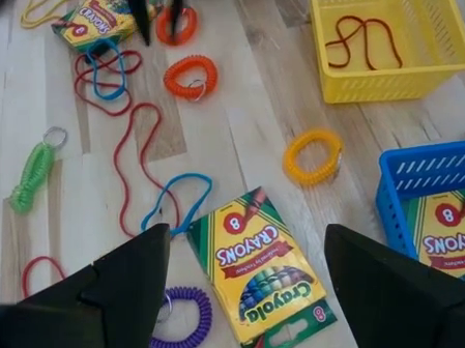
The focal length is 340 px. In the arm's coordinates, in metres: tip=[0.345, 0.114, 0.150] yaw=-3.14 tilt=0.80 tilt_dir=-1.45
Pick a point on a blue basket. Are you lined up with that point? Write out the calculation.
Blue basket: at (432, 183)
Where the gripper would land if lowered straight down: (253, 291)
Offset right in the image ≈ 0.140 m
Offset up in the image ≈ 0.077 m
Image right, in the arm's axes = (cos(yaw), sin(yaw)) = (cos(-3.14), sin(-3.14)) = (-1.000, -0.002)
Image up, in the arm's axes = (-sin(yaw), cos(yaw)) = (0.002, -1.000)
Move = offset right × image right + offset up × image up = 0.140 × (-1.000, -0.002) + 0.077 × (0.002, -1.000) = (-0.140, -0.077) m
New position = tip + move = (0.345, 0.114) + (-0.140, -0.077) = (0.205, 0.037) m
Distance to move = √((-0.140)² + (-0.077)²) = 0.160 m
Lined up (within 0.02 m)? 0.160 ≥ 0.02, so no
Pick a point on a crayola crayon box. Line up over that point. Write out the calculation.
Crayola crayon box: at (262, 271)
Where the gripper would land if lowered straight down: (253, 291)
Offset right in the image ≈ 0.008 m
Offset up in the image ≈ 0.015 m
Image right, in the arm's axes = (cos(yaw), sin(yaw)) = (cos(-3.14), sin(-3.14)) = (-1.000, -0.002)
Image up, in the arm's axes = (-sin(yaw), cos(yaw)) = (0.002, -1.000)
Move = offset right × image right + offset up × image up = 0.008 × (-1.000, -0.002) + 0.015 × (0.002, -1.000) = (-0.008, -0.015) m
New position = tip + move = (0.345, 0.114) + (-0.008, -0.015) = (0.337, 0.099) m
Distance to move = √((-0.008)² + (-0.015)²) = 0.017 m
Lined up already (within 0.02 m)? 0.017 < 0.02, so yes
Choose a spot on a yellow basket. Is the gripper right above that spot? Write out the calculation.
Yellow basket: at (339, 44)
Where the gripper would land if lowered straight down: (253, 291)
Offset right in the image ≈ 0.097 m
Offset up in the image ≈ 0.239 m
Image right, in the arm's axes = (cos(yaw), sin(yaw)) = (cos(-3.14), sin(-3.14)) = (-1.000, -0.002)
Image up, in the arm's axes = (-sin(yaw), cos(yaw)) = (0.002, -1.000)
Move = offset right × image right + offset up × image up = 0.097 × (-1.000, -0.002) + 0.239 × (0.002, -1.000) = (-0.097, -0.239) m
New position = tip + move = (0.345, 0.114) + (-0.097, -0.239) = (0.248, -0.125) m
Distance to move = √((-0.097)² + (-0.239)²) = 0.258 m
Lined up (within 0.02 m)? 0.258 ≥ 0.02, so no
